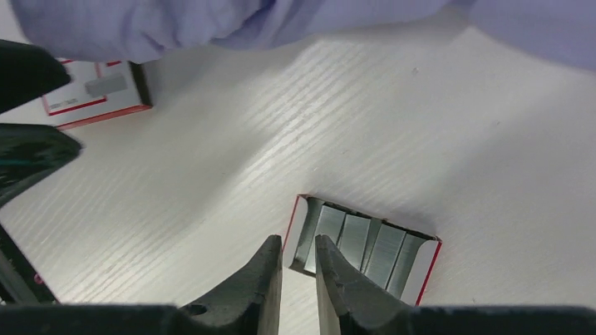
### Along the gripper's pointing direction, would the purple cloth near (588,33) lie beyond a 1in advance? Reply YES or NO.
YES

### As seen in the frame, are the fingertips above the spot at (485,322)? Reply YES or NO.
YES.

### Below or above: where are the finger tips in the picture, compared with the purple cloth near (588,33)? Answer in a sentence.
The finger tips appear below the purple cloth near (588,33) in the picture.

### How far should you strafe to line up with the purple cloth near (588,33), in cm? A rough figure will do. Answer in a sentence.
The arm's lateral step to align the jaws with the purple cloth near (588,33) is 11cm right.

